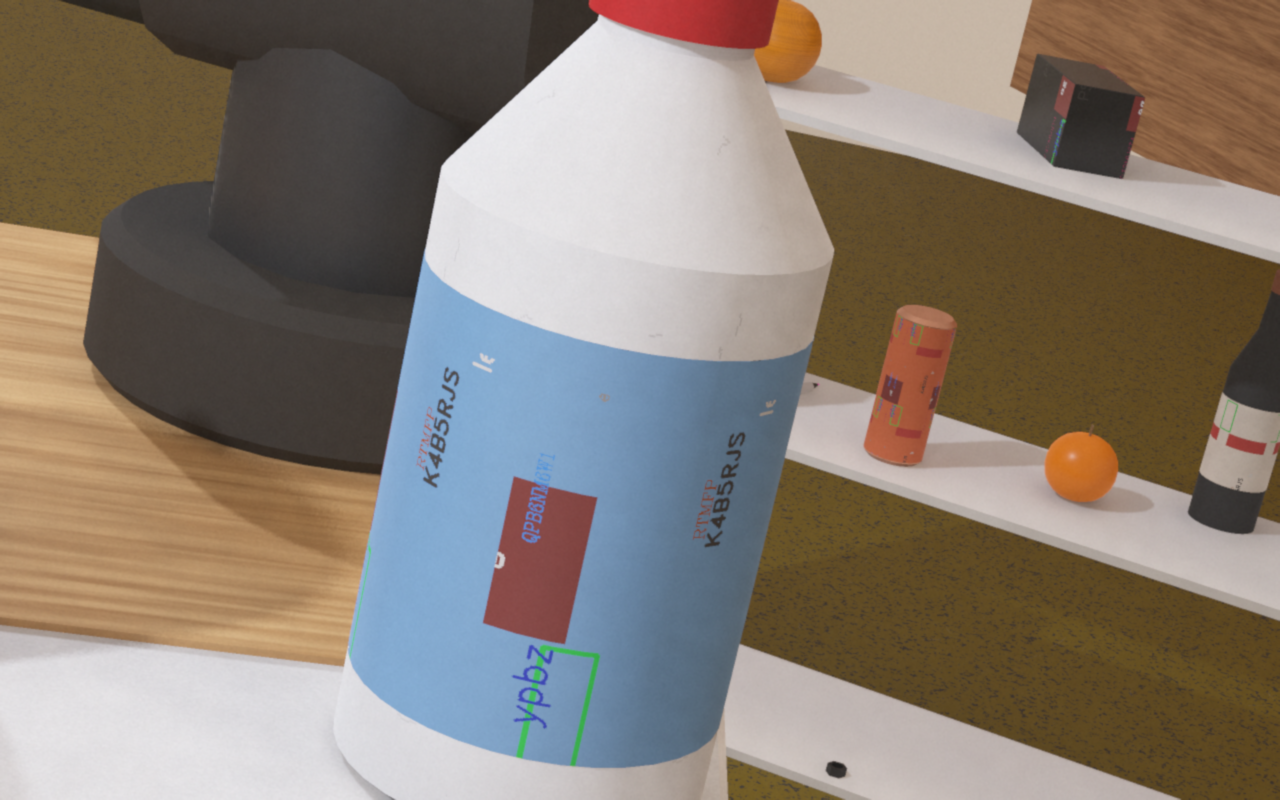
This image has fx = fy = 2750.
<question>If I'm looking through this camera, how far away is the point at x=518, y=218? Tell me briefly.</question>
<answer>That's 43.0cm.</answer>
<question>What's the straight distance from the point at x=266, y=293 over to the point at x=398, y=355? Tell me briefly.</question>
<answer>Just about 3.2cm.</answer>
<question>What depth does the camera see the point at x=825, y=336 at? Tell me briefly.</question>
<answer>About 383.5cm from the camera.</answer>
